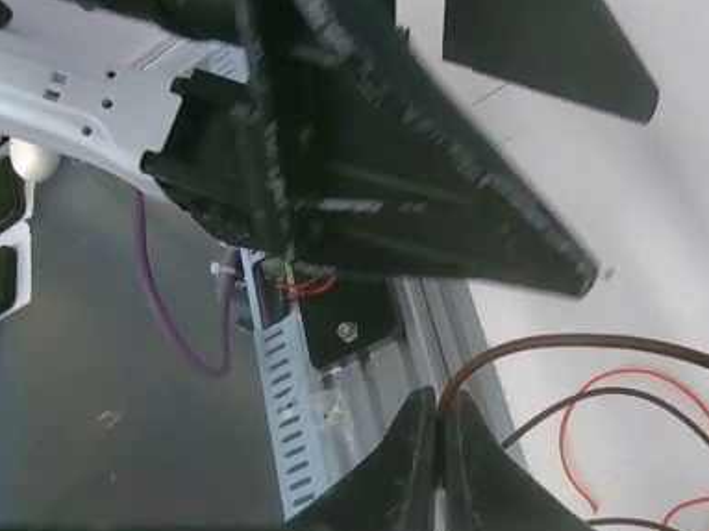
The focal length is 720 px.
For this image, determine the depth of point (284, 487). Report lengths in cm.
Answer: approximately 47.0 centimetres
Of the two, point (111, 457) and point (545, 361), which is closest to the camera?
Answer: point (545, 361)
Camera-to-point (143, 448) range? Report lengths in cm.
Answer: approximately 55.7 centimetres
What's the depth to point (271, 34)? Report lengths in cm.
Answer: approximately 15.6 centimetres
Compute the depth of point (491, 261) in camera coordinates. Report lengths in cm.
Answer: approximately 18.4 centimetres
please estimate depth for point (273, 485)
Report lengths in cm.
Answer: approximately 47.7 centimetres
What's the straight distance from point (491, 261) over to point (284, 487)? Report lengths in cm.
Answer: approximately 33.2 centimetres
